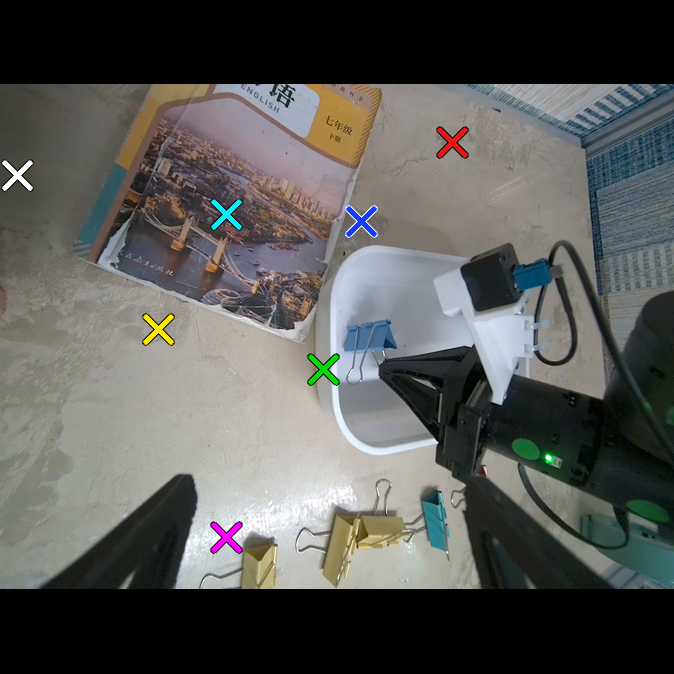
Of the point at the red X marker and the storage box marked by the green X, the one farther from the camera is the point at the red X marker.
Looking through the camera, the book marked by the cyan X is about 9.0 inches away.
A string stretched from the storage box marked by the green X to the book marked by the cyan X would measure 5.7 inches.
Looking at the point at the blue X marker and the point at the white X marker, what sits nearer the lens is the point at the white X marker.
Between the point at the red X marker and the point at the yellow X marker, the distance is 16.1 inches.
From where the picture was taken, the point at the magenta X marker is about 9.4 inches away.
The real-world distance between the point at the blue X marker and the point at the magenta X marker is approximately 12.0 inches.
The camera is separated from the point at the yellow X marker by 8.6 inches.
